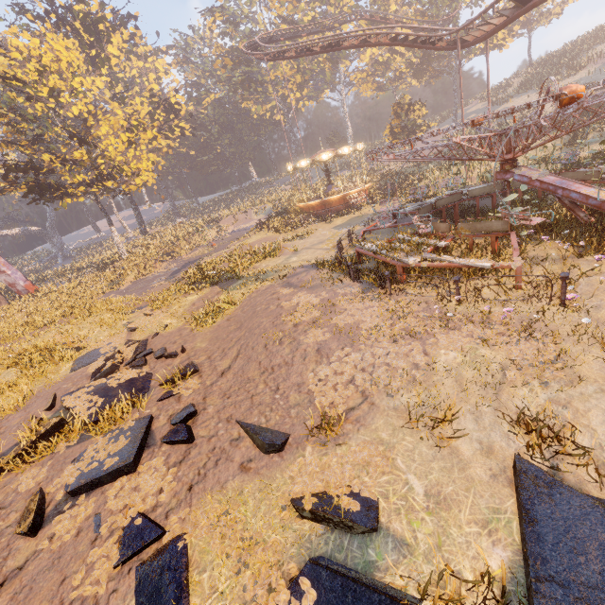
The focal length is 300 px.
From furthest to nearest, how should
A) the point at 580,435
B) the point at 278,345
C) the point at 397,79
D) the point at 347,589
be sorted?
the point at 397,79 > the point at 278,345 > the point at 580,435 > the point at 347,589

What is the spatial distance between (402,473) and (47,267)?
74.6m

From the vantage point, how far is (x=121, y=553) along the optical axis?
4438 mm

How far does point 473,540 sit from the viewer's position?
3.52 metres

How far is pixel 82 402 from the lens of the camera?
27.8ft

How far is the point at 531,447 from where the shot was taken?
4.10 meters

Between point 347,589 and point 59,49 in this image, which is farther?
point 59,49

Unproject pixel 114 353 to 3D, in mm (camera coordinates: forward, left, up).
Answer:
(11430, 7090, -1911)

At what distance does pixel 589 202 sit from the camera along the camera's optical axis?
9.05m

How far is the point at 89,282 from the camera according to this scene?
29.1 m

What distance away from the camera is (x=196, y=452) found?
234 inches

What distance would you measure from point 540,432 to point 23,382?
14975 mm

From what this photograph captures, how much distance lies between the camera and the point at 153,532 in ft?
15.0

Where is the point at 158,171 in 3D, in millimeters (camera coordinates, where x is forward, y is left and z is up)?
(68188, 32496, 29512)

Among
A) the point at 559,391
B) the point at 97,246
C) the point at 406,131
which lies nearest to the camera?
the point at 559,391

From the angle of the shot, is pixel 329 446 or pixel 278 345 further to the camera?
pixel 278 345

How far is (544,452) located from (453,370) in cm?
179

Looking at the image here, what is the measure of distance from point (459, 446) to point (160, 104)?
2030 inches

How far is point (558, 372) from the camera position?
4.88m

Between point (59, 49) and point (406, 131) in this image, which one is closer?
point (59, 49)

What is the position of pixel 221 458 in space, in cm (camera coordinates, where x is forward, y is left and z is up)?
(565, 151, -290)

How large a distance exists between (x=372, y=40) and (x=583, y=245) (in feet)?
86.6

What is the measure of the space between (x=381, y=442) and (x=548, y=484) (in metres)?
2.17
